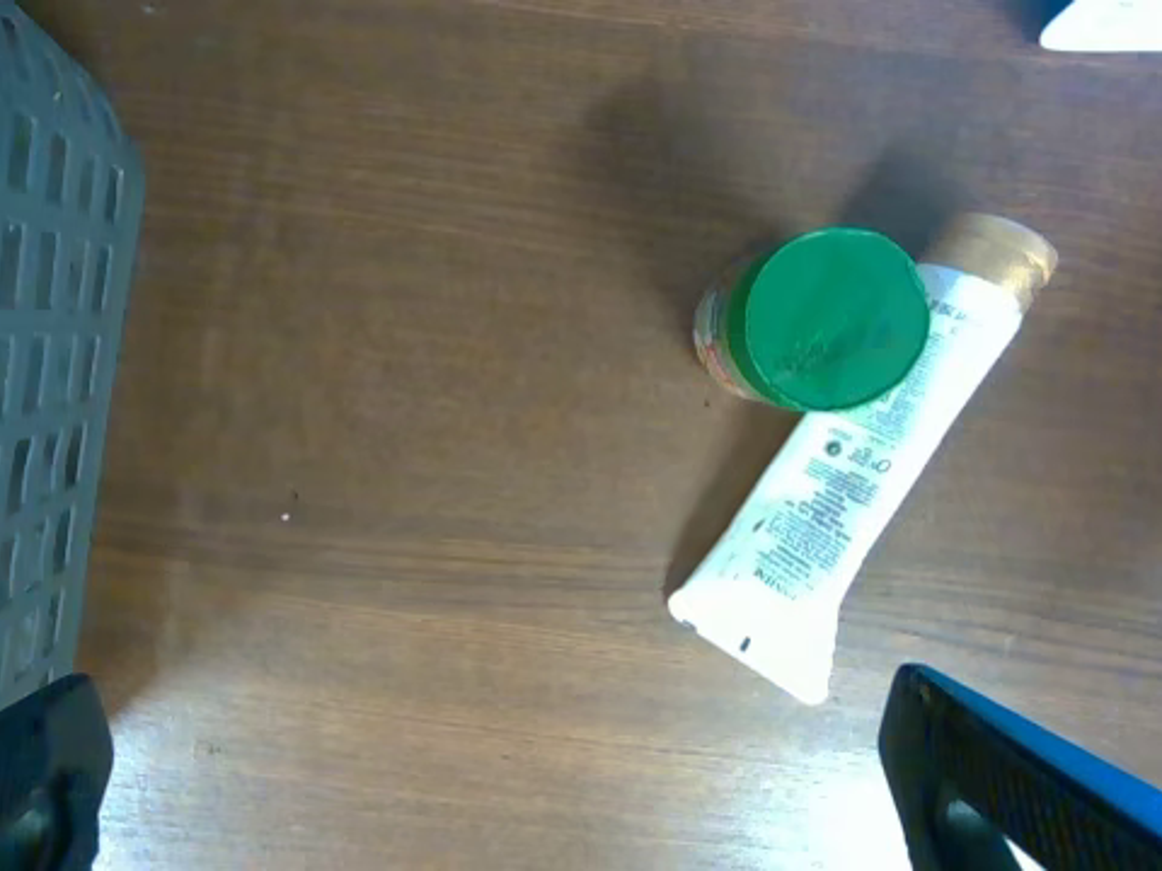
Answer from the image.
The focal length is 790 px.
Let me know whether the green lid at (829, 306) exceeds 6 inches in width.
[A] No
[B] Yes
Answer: A
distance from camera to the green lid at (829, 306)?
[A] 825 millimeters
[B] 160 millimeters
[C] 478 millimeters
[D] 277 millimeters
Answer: D
